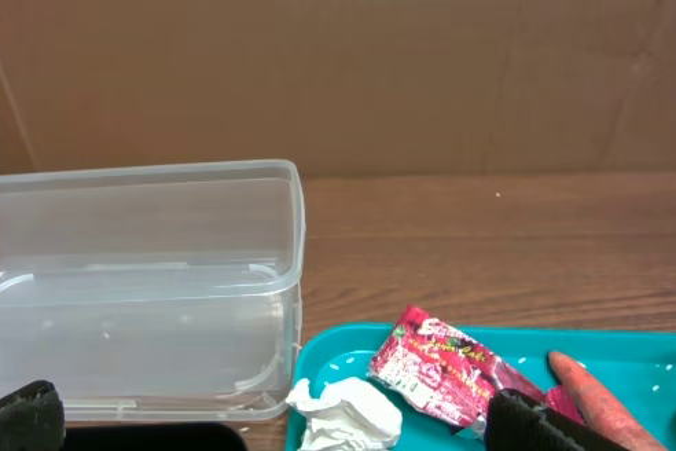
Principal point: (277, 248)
(1) Tell me where the white tissue is, measured from the fingertips: x, y, z in millimeters, camera axes x right, y down, z forward.
Solution: [44, 60, 149]
(2) If the gripper's fingertips are the origin and the axes are the camera's (x right, y down, z forward), what are the orange carrot's coordinates in millimeters?
Solution: [187, 61, 149]
(3) How far is the crinkled red snack wrapper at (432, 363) from the closed-fingertip point along each camera axis (x right, y down, z forward)? Report x, y, z in millimeters, measured from the fingertips.
Solution: [103, 41, 196]
